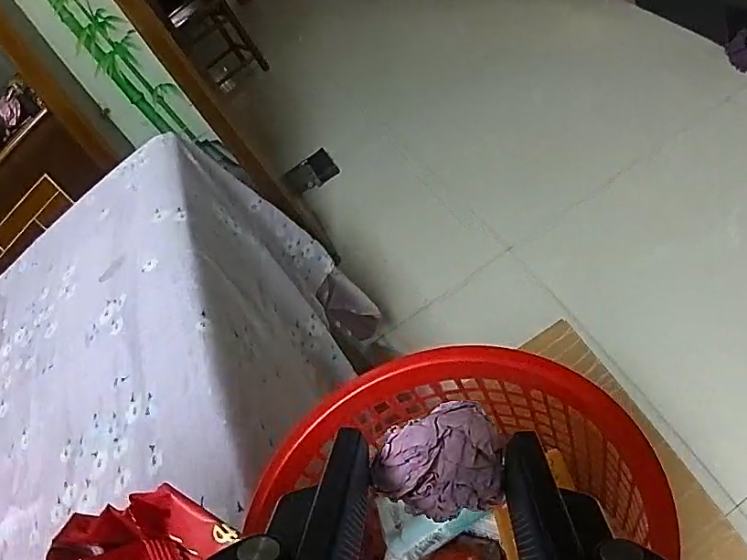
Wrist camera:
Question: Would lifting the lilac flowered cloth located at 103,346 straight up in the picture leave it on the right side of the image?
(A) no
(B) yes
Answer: A

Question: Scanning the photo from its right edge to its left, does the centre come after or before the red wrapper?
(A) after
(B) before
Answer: B

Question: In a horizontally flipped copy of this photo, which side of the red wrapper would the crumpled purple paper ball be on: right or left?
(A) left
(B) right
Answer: A

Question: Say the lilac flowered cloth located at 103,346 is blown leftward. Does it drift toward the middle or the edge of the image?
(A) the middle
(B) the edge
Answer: B

